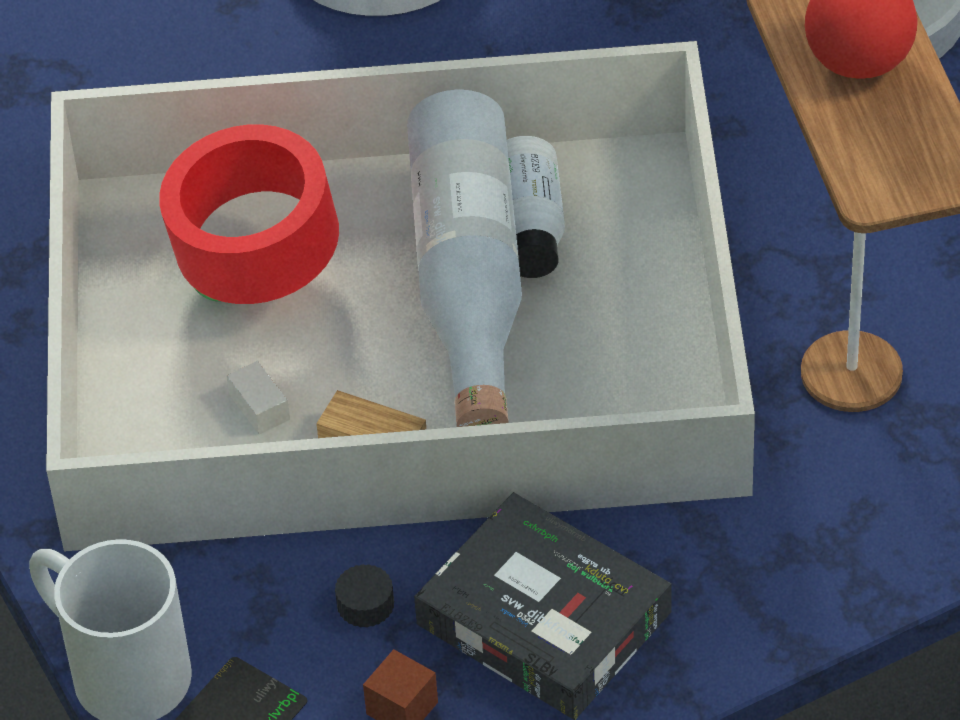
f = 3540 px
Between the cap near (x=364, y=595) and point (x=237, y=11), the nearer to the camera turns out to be the cap near (x=364, y=595).
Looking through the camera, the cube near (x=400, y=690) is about 194 cm away.
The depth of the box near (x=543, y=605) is 197 cm.
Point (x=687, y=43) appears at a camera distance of 219 cm.
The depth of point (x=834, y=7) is 189 cm.
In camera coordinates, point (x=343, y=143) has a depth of 223 cm.
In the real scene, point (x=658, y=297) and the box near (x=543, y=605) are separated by 26 cm, point to point.
